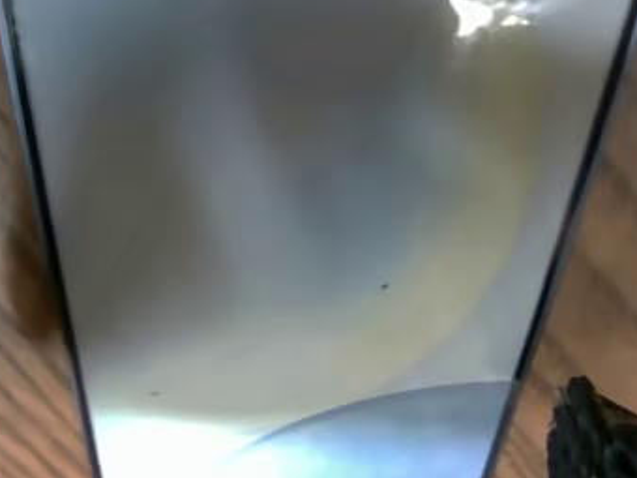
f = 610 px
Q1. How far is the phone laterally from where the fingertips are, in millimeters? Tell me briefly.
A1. About 6 millimetres right.

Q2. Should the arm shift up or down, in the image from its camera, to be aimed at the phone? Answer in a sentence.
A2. The answer is up.

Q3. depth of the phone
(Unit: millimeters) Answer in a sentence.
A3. It's about 72 millimetres away.

